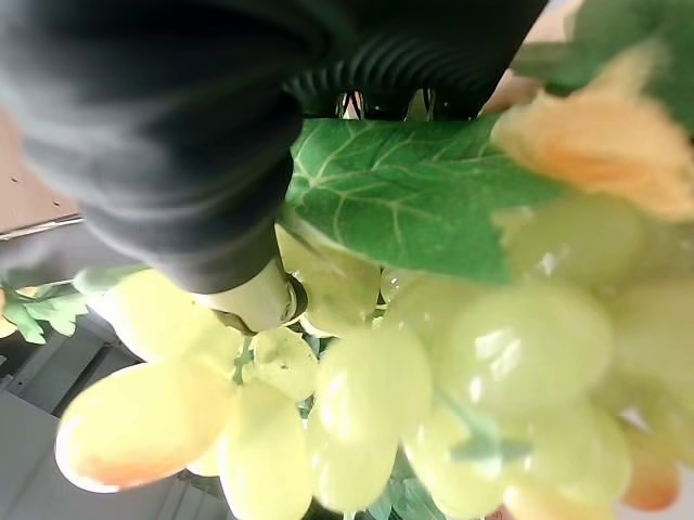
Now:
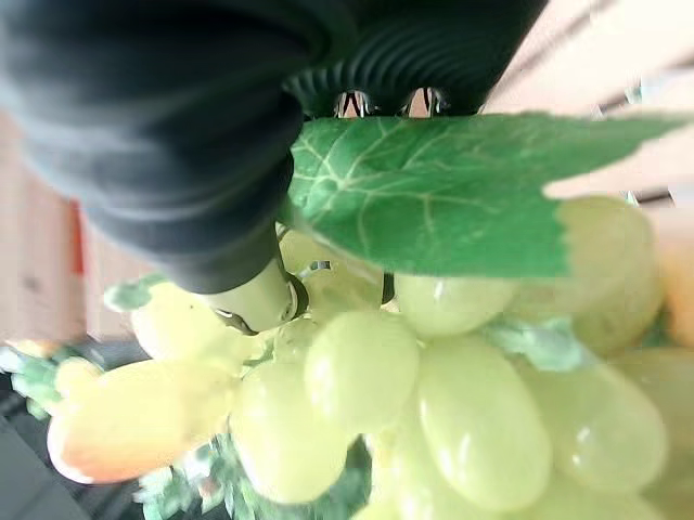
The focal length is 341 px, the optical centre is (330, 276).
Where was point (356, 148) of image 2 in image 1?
moved
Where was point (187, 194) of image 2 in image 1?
on the gripper
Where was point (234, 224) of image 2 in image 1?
on the gripper
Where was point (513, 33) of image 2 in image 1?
on the gripper
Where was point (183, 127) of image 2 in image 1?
on the gripper
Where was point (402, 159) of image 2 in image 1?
moved
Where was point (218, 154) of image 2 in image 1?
on the gripper
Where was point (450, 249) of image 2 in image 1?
moved
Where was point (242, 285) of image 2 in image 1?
on the gripper
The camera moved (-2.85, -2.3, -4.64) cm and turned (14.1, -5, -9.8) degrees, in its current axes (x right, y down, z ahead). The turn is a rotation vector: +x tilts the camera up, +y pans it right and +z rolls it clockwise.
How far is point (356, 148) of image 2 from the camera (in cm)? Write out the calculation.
Same point in image 1: it moved, so can't triangulate
Depth: about 8.6 cm
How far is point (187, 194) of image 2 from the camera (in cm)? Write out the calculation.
Same point in image 1: it moves with the camera, so can't triangulate
Depth: about 5.5 cm
